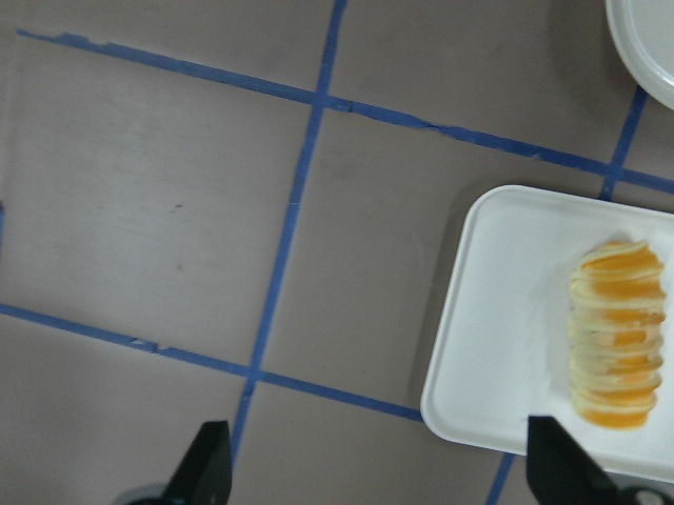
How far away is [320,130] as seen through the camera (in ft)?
1.274

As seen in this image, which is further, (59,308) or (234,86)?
(59,308)

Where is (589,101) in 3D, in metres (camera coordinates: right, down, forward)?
(0.190, -0.115, 0.372)

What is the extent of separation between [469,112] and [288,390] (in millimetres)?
278

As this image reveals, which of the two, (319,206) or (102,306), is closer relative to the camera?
(319,206)

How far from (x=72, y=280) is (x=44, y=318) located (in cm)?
4.6

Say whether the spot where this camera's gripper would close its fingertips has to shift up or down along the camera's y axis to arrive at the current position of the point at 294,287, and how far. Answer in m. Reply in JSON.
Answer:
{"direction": "up", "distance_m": 0.028}

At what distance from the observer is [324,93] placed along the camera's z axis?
38.3 cm

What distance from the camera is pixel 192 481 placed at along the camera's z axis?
0.113 m

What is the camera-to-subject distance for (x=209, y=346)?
1.408 ft

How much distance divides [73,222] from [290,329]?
0.205 metres

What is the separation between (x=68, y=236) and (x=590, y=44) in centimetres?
44.5

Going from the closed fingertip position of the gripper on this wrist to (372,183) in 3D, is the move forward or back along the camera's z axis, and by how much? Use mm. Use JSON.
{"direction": "forward", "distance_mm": 233}

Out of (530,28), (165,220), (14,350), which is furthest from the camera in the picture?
(14,350)

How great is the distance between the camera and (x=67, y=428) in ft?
1.488

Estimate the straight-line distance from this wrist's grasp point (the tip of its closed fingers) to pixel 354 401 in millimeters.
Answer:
280

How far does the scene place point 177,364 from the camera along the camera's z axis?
43.4 cm

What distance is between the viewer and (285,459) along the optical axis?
1.461ft

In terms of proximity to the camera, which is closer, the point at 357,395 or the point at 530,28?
the point at 530,28

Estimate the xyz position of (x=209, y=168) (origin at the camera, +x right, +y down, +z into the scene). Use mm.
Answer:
(-106, -68, 399)

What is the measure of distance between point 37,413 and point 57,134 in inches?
10.14

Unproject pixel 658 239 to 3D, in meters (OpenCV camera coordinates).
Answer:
(0.255, -0.011, 0.389)

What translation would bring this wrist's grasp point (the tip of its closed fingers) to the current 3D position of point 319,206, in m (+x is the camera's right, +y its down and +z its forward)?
(-0.028, -0.095, 0.240)

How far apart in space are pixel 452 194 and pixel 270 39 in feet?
0.611

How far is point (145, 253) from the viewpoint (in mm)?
416

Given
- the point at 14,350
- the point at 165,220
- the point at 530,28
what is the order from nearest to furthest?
the point at 530,28, the point at 165,220, the point at 14,350

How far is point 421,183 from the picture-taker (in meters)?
0.391
